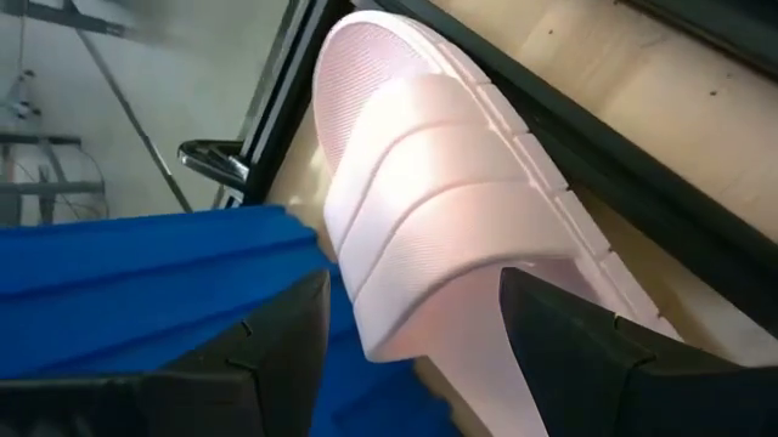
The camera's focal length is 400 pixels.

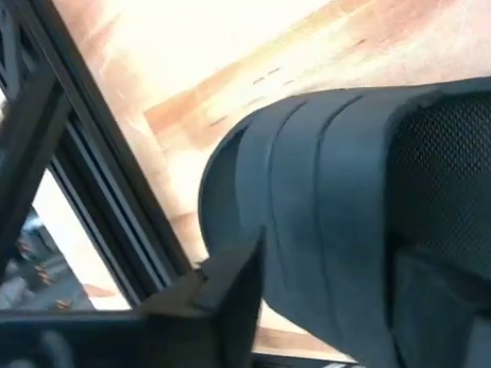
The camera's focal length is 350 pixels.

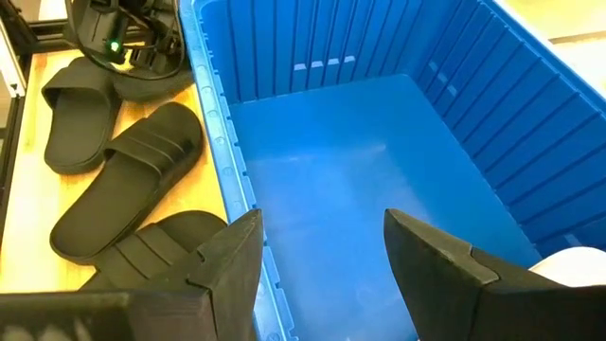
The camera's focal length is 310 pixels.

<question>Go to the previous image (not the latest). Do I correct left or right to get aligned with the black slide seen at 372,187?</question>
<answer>right</answer>
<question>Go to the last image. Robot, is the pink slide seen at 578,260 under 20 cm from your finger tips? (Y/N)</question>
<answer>N</answer>
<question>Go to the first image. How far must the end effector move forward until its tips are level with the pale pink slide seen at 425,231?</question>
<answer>1.3 cm</answer>
